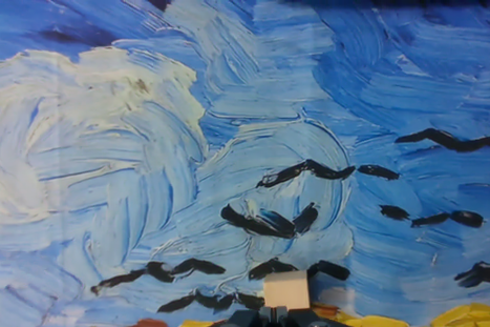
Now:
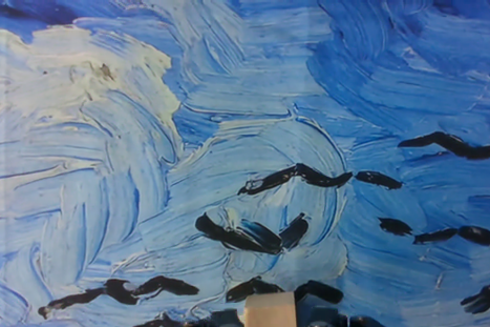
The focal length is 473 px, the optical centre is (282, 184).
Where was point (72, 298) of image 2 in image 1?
[119, 278]
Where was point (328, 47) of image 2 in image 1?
[331, 57]
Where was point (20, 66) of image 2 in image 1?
[71, 83]
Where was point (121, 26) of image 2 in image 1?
[152, 46]
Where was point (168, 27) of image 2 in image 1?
[192, 45]
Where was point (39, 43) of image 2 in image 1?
[84, 63]
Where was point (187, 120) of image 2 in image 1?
[211, 125]
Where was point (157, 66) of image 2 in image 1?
[185, 79]
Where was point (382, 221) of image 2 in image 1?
[382, 208]
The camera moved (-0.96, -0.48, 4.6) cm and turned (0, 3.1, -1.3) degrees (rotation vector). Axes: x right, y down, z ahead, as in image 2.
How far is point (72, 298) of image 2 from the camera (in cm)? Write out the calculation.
In image 1: (119, 278)
Lens distortion: small
Without the rotation = (119, 278) rotated by (0, -3.1, 1.3) degrees = (88, 276)
Disparity in y = 276 − 298 = -22 px
Pixels from centre = 276 − 184 = 92 px
Depth = (focal length × move down − pixels from centre × move ahead) / disparity = (473 × (-0.48) − 92 × 4.6) / (-22) = (-227.04 − 423.2) / (-22) = -650.24 / (-22) = 29.6 cm
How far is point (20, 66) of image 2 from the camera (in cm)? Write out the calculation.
In image 1: (71, 83)
Lens distortion: small
Without the rotation = (71, 83) rotated by (0, -3.1, 1.3) degrees = (42, 75)
Disparity in x = 42 − 20 = 22 px
Pixels from centre = 42 − 282 = -240 px
Depth = (focal length × move right − pixels from centre × move ahead) / disparity = (473 × (-0.96) − (-240) × 4.6) / 22 = (-454.08 − (-1104)) / 22 = 649.92 / 22 = 29.5 cm
